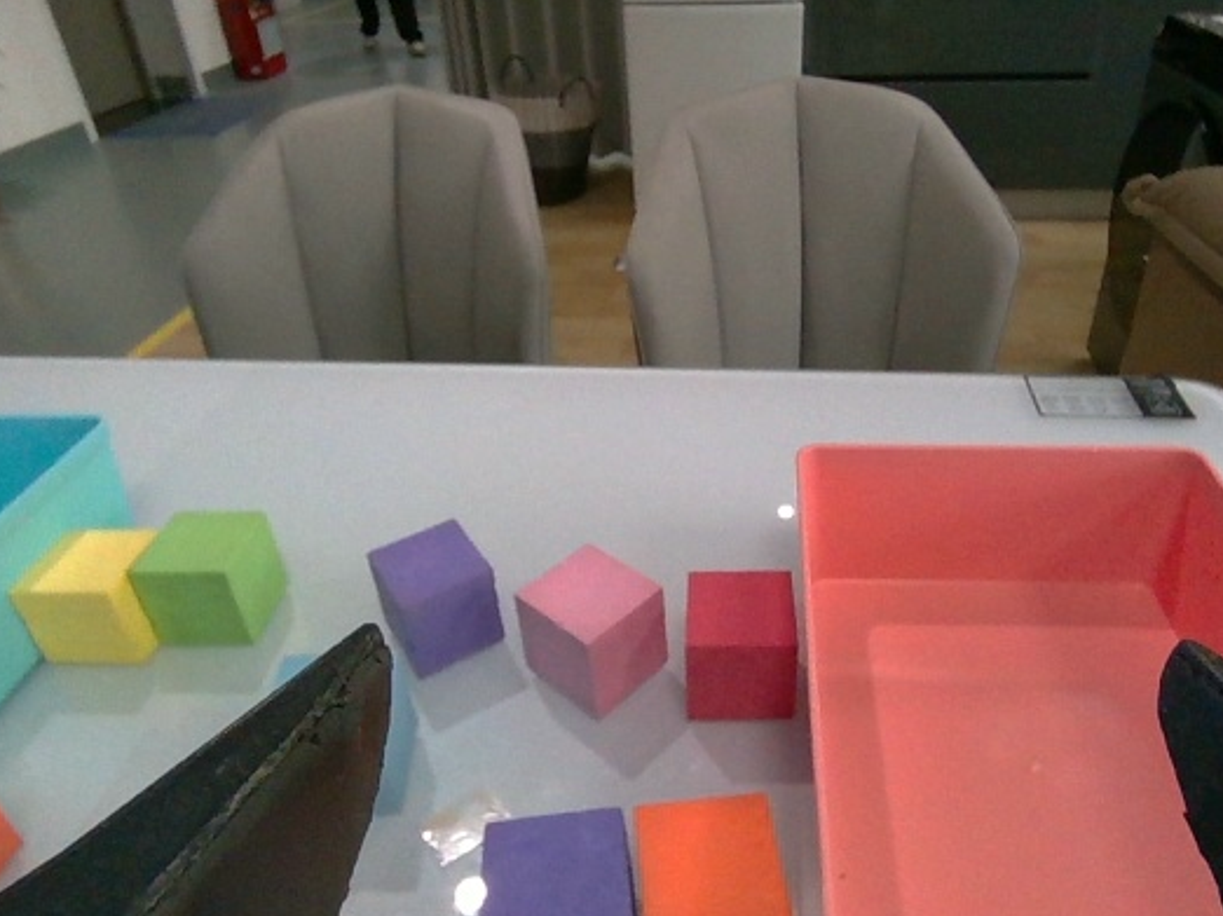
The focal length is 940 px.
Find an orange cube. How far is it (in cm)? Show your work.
Pixel: (715, 903)
Endpoints: (639, 909), (789, 895)
Span in the image = sqrt((789 - 639)**2 + (909 - 895)**2) = 151 px
True span ~ 6.0 cm
Distance = focal length * true span / span in the image = 940 * 6.0 / 151 = 37.4 cm
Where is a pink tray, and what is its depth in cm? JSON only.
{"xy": [1003, 593], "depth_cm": 61.6}
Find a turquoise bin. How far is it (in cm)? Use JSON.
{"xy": [66, 460], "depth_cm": 60.0}
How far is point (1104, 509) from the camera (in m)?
0.591
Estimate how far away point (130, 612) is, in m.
0.567
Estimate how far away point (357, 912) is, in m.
0.447
